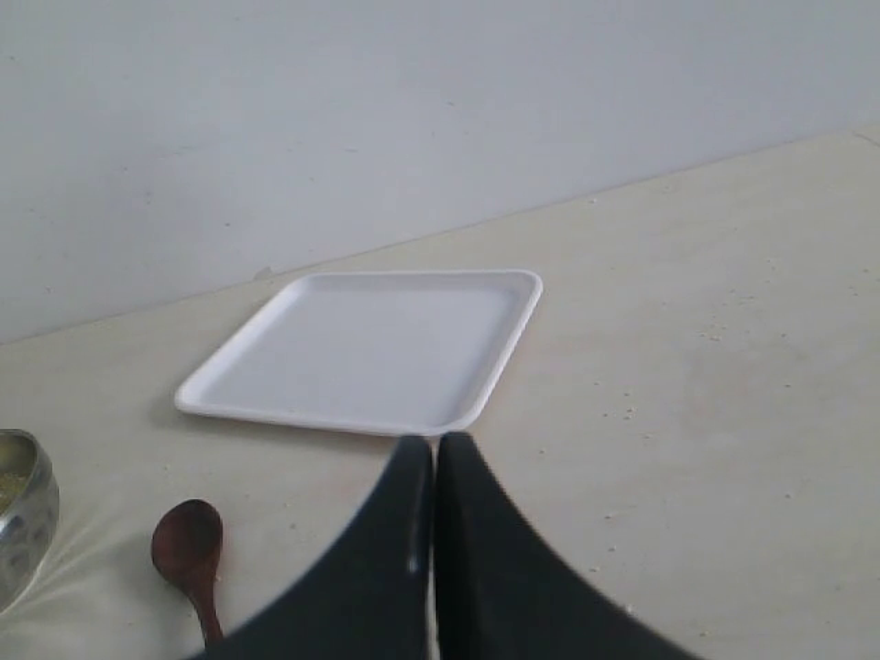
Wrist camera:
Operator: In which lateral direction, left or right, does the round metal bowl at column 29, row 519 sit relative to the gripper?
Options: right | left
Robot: left
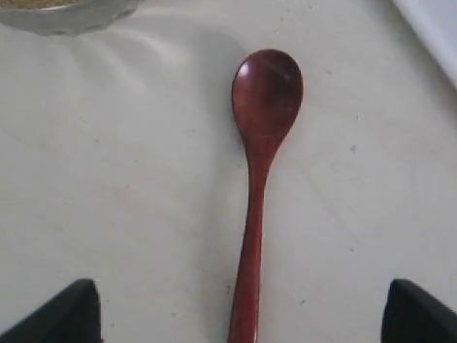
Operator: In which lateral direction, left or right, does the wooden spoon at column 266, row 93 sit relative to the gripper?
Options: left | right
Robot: right
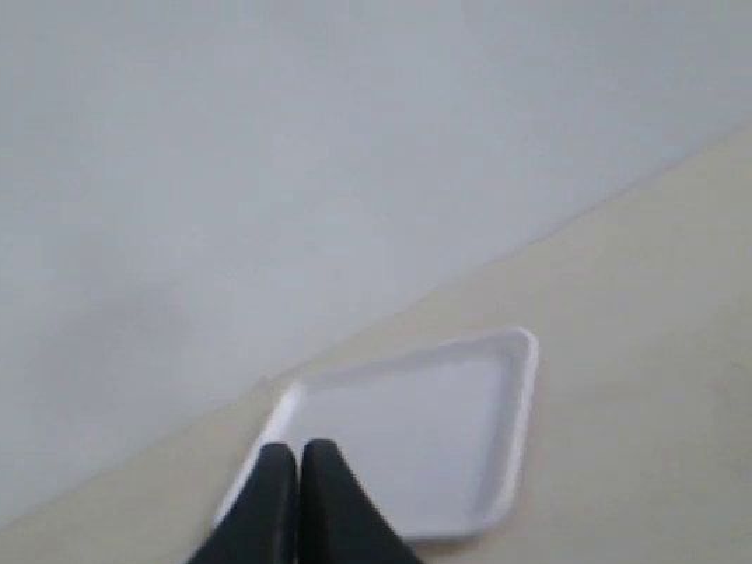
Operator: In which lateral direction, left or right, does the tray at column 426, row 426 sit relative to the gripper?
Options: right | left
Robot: right
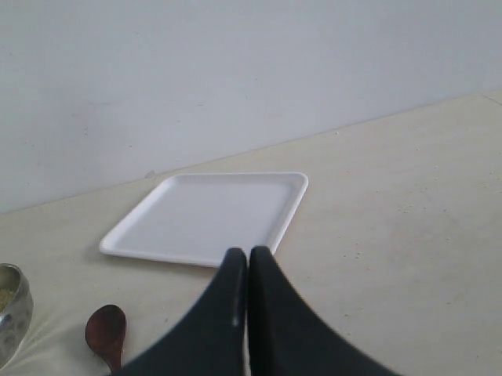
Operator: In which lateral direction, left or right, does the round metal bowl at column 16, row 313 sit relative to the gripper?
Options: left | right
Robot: left
